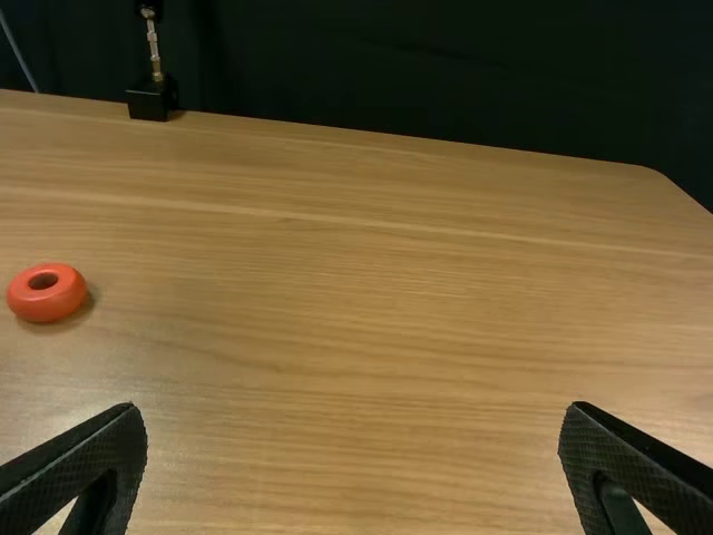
For this image, determine the depth of point 311,375. 27.1 cm.
distance from camera to point 347,405? 25.8 cm.
How far away does point 537,259 sit from the point where this was shot? 40.3 cm.
i need the depth for point 123,508 8.7 cm.
If you measured from the camera, would point 706,339 or point 216,167 be closer? Point 706,339.
Find the depth of point 466,431. 25.3 cm.
